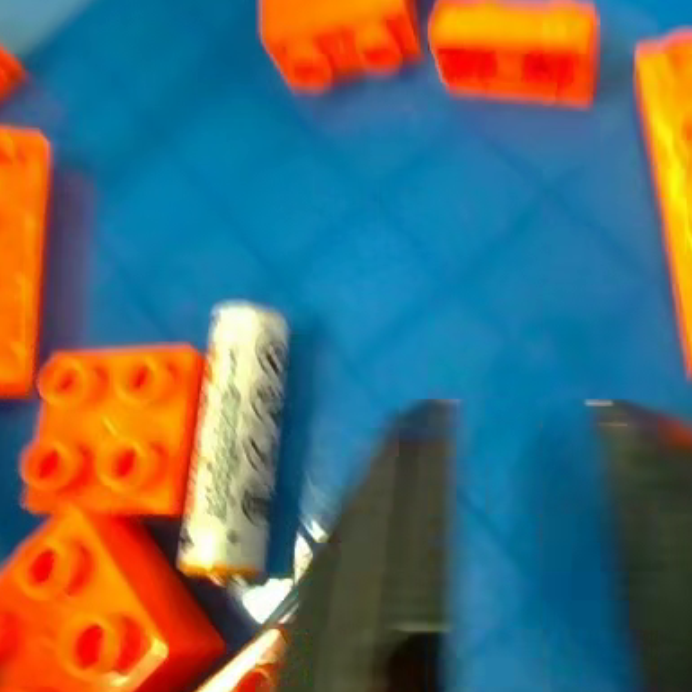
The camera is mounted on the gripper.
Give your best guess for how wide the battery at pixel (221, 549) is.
About 0.015 meters, judging by the image.
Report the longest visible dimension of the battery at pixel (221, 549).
Best guess, 0.051 meters.
